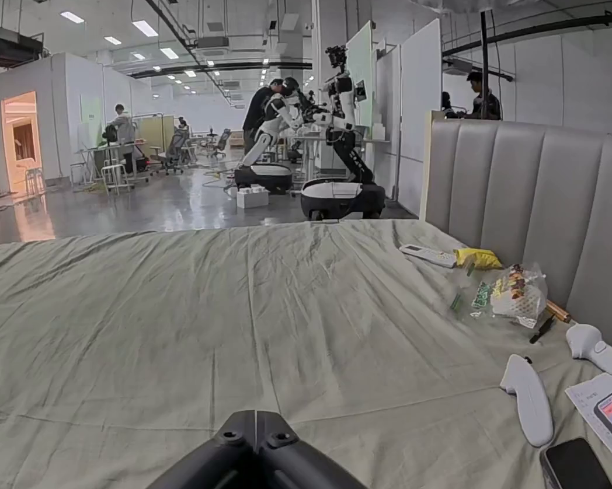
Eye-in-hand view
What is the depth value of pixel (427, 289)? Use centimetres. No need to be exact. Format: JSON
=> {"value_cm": 63}
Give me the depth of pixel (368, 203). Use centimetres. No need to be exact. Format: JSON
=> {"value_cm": 274}
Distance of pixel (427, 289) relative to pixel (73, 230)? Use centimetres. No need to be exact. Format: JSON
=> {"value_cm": 358}
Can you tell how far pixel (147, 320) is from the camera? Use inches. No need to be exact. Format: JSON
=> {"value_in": 19}
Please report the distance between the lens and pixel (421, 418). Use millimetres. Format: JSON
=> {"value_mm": 333}
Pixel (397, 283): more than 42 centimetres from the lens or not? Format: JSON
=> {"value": true}
